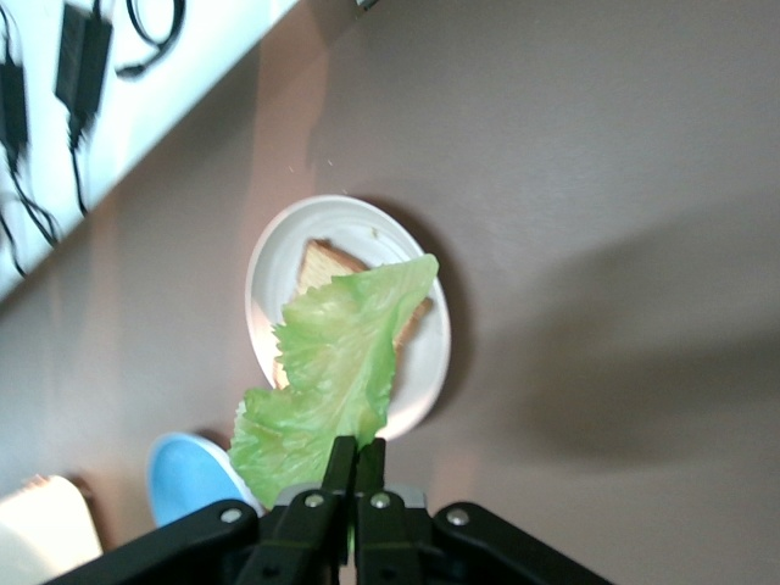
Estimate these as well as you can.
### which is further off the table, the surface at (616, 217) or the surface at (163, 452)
The surface at (163, 452)

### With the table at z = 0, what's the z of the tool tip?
192 mm

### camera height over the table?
314 mm

